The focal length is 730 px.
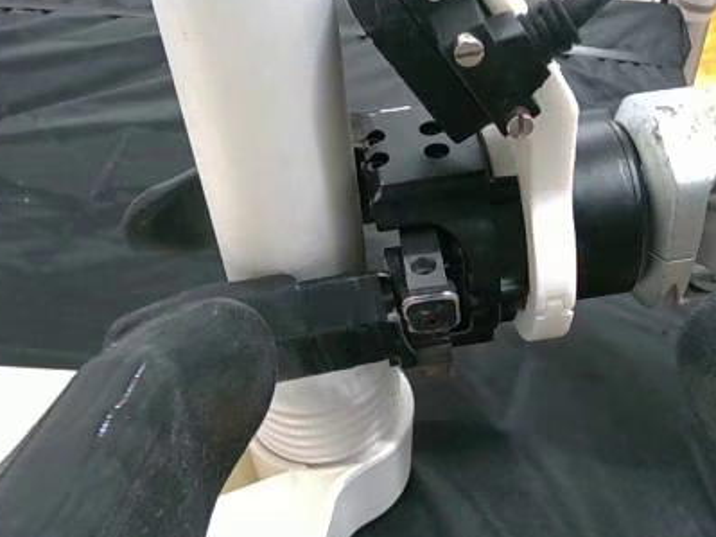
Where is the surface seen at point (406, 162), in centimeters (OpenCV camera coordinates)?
(1.2, -2.5, 16.9)

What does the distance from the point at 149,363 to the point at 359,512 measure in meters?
0.181

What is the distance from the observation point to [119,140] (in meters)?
0.457

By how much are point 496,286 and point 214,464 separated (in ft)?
0.343

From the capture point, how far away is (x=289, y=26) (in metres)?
0.145

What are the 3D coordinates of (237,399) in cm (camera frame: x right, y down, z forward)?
(-1.4, 1.6, 8.8)

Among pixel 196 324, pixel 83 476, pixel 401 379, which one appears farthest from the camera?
pixel 401 379

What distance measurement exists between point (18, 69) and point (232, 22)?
0.492m

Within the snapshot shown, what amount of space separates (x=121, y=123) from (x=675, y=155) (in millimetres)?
385

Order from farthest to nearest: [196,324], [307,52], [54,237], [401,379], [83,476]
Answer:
1. [54,237]
2. [401,379]
3. [307,52]
4. [196,324]
5. [83,476]

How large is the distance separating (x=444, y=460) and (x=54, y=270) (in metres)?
0.215

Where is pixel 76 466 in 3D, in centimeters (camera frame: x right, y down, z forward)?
(-2.4, 1.7, 6.2)

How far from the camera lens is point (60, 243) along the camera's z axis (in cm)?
38.1

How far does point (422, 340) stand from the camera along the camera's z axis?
0.169 m

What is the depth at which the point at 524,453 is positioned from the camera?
0.265 meters

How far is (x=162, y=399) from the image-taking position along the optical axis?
0.237 feet

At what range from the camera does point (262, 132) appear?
0.155 meters

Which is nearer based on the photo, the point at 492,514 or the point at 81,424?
the point at 81,424

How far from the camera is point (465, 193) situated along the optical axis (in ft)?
0.545

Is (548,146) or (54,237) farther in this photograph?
(54,237)

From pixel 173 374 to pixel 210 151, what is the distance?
9.4cm

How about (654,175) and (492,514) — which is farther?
(492,514)

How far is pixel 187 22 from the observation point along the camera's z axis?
145 mm
